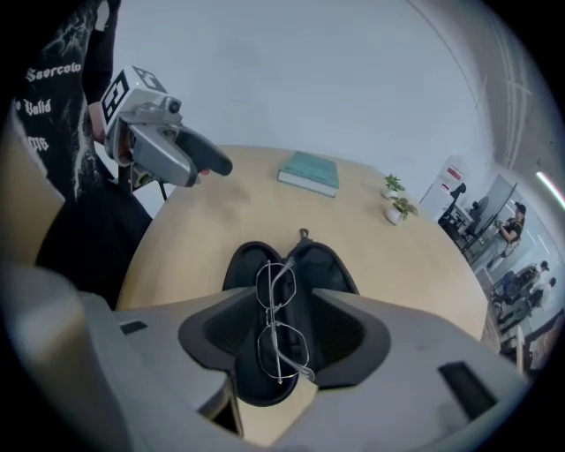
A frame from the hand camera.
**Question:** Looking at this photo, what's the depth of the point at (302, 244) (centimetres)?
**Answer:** The point at (302, 244) sits about 18.3 cm away.

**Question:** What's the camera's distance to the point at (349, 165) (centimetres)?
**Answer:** About 66.2 cm from the camera.

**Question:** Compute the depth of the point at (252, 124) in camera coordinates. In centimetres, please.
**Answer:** I'd say 59.7 cm.

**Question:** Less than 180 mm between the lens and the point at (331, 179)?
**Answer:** no

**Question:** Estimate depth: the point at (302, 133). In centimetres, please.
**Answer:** Around 66.9 cm.

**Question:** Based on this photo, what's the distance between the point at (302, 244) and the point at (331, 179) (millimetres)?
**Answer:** Best guess: 260 mm.

